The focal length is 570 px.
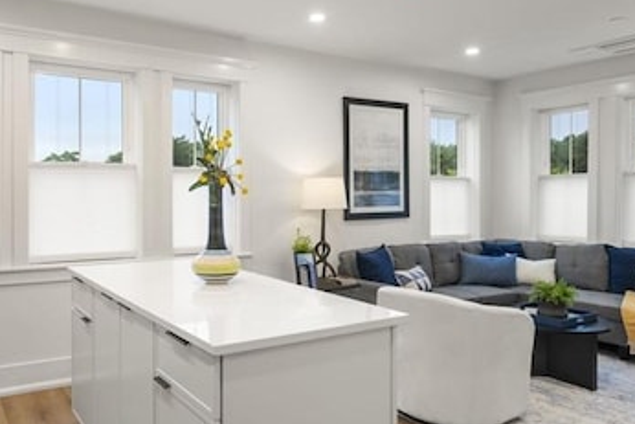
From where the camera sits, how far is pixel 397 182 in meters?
5.94

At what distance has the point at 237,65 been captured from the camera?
466cm

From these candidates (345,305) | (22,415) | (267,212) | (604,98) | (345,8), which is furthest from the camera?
(604,98)

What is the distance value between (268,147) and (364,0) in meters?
1.52

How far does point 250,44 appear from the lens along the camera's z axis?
15.8 feet

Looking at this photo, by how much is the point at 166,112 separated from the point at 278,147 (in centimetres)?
113

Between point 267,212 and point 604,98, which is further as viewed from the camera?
point 604,98

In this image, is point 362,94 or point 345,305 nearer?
point 345,305

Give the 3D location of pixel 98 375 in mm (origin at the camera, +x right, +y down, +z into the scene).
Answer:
(-1033, 766, 2585)

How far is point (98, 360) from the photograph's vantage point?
8.47 ft

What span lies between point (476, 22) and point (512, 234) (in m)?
2.87

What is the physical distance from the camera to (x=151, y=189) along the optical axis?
13.8ft

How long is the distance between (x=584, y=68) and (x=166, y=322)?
5.51 metres

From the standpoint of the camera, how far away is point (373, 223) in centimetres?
576

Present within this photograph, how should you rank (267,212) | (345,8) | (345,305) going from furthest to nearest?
(267,212) → (345,8) → (345,305)

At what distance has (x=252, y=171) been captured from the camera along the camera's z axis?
483 cm

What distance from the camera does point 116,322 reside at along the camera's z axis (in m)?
2.31

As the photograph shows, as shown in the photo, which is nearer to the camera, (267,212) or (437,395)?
(437,395)

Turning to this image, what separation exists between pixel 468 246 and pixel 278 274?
223 centimetres

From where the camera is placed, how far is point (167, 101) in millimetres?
4257

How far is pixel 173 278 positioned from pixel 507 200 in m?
4.92

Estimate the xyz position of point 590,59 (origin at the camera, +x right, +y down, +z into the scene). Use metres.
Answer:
(2.58, -1.47, 5.84)

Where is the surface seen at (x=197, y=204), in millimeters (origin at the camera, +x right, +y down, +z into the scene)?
(-999, -61, 4590)
